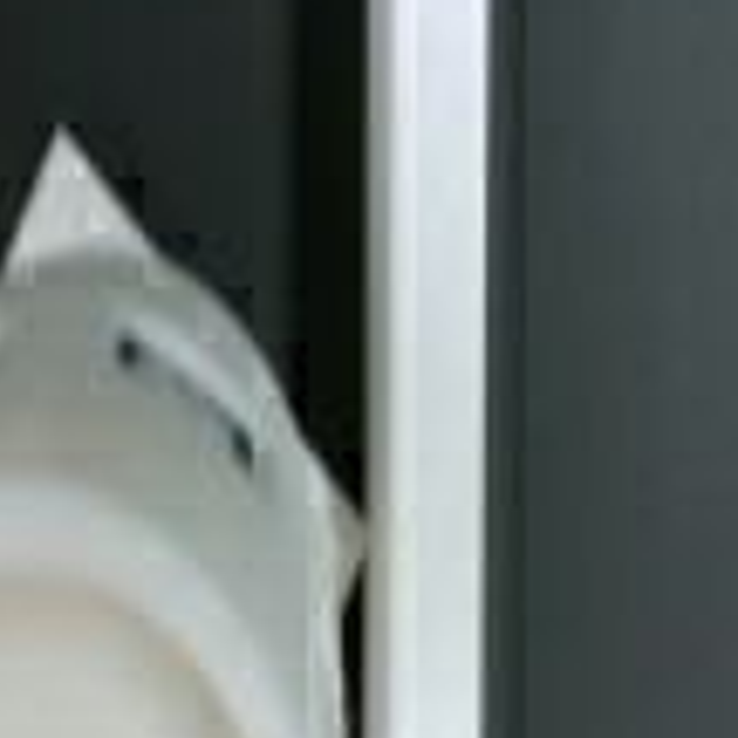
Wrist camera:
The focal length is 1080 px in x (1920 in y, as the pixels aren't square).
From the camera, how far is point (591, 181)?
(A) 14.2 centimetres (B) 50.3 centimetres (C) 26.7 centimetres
(C)
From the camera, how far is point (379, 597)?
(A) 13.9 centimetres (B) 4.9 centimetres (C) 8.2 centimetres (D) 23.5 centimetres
(D)
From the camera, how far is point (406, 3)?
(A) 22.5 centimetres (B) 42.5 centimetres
(A)
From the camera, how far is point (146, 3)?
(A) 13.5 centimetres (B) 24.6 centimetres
(B)
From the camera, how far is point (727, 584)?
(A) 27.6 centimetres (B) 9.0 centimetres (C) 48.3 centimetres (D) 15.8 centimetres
(A)
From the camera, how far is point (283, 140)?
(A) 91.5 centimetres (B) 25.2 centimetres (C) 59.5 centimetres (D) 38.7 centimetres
(B)
